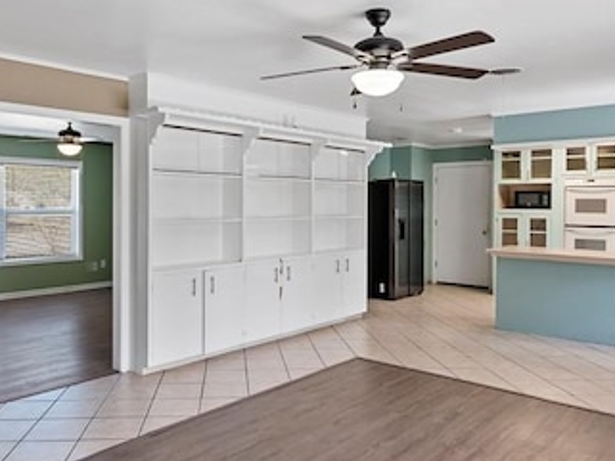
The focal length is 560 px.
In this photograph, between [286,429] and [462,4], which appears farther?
[286,429]

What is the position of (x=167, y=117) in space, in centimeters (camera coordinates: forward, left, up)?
(432, 112, 90)

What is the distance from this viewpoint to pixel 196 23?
3223 mm

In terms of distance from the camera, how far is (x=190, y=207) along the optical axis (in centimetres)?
509

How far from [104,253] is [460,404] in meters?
6.61

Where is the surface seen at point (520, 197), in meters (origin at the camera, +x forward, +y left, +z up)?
(7.44, -2.68, 0.43)

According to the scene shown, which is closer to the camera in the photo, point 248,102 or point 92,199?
point 248,102

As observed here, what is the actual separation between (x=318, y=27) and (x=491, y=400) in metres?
2.85

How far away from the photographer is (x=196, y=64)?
415 cm

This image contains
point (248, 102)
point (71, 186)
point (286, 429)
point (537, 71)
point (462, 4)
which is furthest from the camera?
point (71, 186)

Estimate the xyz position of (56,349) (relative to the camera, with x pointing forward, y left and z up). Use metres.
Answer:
(5.20, 2.41, -1.13)

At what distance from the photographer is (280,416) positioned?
12.4ft

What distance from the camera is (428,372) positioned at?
4.87 m

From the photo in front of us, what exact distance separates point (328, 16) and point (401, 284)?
5.78 m

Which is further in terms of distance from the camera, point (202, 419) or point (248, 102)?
point (248, 102)

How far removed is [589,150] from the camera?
20.8 ft

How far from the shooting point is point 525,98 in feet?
18.8

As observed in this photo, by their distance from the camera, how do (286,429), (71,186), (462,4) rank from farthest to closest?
(71,186), (286,429), (462,4)

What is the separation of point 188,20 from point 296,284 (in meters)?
3.33

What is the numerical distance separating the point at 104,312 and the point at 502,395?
15.7 feet

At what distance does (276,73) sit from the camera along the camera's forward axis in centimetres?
450

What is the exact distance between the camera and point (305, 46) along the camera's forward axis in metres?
3.68

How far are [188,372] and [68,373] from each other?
0.98 m
